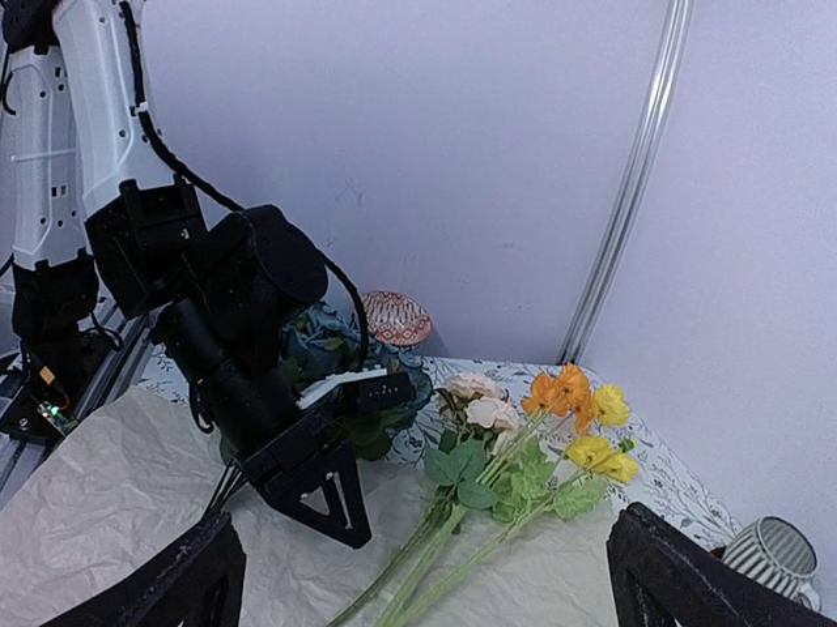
To crop the mug seen at x=772, y=551 out of this picture while leaving the stem seen at x=394, y=608 in, which edge, left or right, should the crop come from?
(A) right
(B) left
(A)
If the stem seen at x=394, y=608 were moved halfway toward the mug seen at x=772, y=551, would it then be right of the mug seen at x=772, y=551 in the camera's view?
(A) yes
(B) no
(B)
